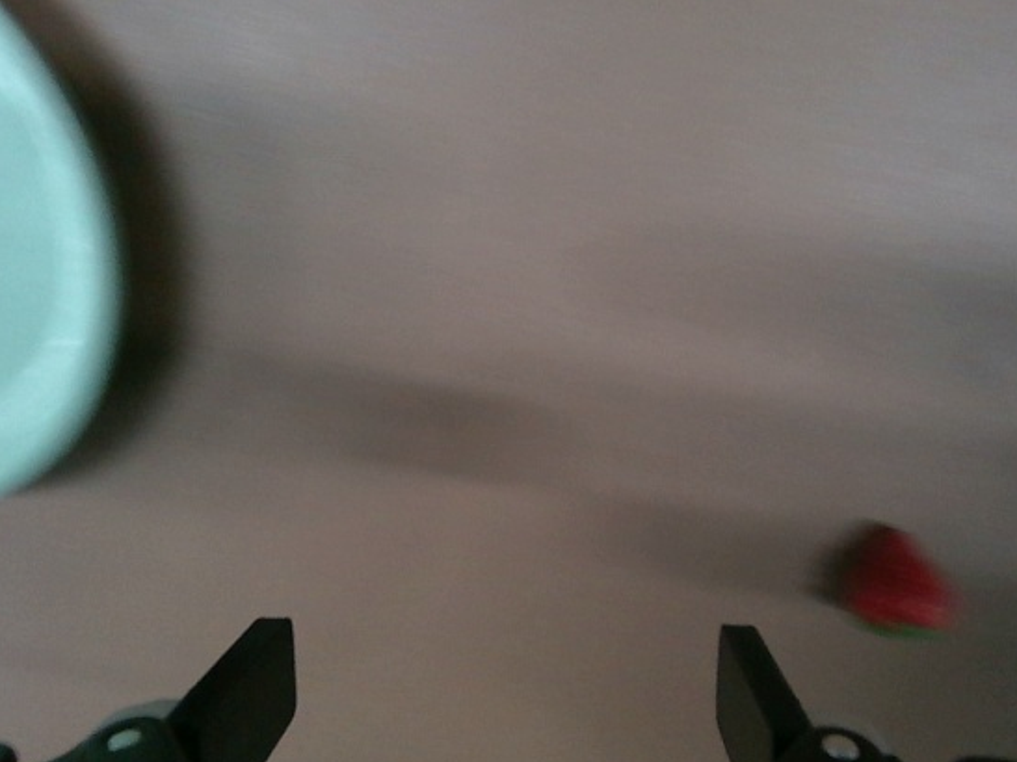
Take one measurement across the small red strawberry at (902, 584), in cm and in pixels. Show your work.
Real size ~ 3.1 cm
Edges: (865, 622), (927, 560)
Apparent size = sqrt((927 - 865)**2 + (622 - 560)**2) = 88 px
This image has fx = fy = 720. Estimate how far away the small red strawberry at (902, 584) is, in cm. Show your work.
Distance = focal length * real size / apparent size = 720 * 3.1 / 88 = 25.4 cm
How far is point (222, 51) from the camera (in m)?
0.224
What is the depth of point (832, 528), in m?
0.264
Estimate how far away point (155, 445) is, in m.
0.268
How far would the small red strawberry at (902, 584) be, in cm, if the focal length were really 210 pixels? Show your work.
Distance = focal length * real size / apparent size = 210 * 3.1 / 88 = 7.4 cm
